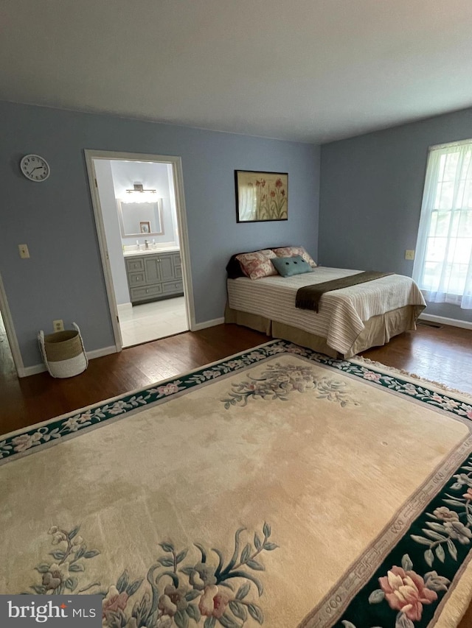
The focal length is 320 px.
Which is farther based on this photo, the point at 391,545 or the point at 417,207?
the point at 417,207

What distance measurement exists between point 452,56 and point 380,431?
2.56m

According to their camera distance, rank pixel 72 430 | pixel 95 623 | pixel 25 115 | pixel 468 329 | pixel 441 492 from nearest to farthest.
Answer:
1. pixel 95 623
2. pixel 441 492
3. pixel 72 430
4. pixel 25 115
5. pixel 468 329

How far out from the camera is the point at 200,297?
4.08m

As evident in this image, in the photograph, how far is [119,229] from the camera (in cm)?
494

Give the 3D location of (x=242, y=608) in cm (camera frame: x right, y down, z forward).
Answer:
(2, 109, 117)

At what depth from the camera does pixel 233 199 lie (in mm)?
4090

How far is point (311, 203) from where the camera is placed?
503cm

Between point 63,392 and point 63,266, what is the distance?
1197 millimetres

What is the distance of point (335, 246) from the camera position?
500 cm

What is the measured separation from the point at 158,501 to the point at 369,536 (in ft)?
3.34

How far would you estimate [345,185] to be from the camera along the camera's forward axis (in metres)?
4.64

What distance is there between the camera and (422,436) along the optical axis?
1980 mm

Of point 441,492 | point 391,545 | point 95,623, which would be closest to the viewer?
point 95,623

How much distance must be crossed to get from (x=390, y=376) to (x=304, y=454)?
4.20 feet

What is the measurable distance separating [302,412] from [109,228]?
4.05 meters

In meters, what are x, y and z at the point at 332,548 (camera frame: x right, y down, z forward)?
(0.42, 1.01, 1.36)

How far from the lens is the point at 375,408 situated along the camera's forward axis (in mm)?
2277

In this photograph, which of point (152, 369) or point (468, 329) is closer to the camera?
point (152, 369)

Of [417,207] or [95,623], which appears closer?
[95,623]

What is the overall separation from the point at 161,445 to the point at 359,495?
119cm

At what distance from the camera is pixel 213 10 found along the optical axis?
154 centimetres

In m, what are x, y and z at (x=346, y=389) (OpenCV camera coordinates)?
(0.89, 0.61, 2.54)
